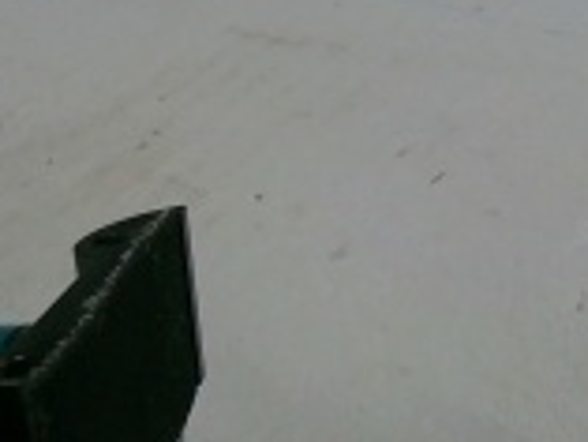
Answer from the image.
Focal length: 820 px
How far is the spot at pixel (308, 256) located from the spot at pixel (170, 43) in inches?
4.9 in
What distance is the spot at pixel (170, 43) from the camera at in inches?
11.0 in
What's farther from the viewpoint: the spot at pixel (290, 222) or the spot at pixel (559, 286)?
The spot at pixel (290, 222)
am i right that the spot at pixel (80, 181) is further from camera than the spot at pixel (308, 256)
Yep
How long would a straight line from the spot at pixel (559, 286) to the spot at pixel (80, 181) be in inches?
5.2 in
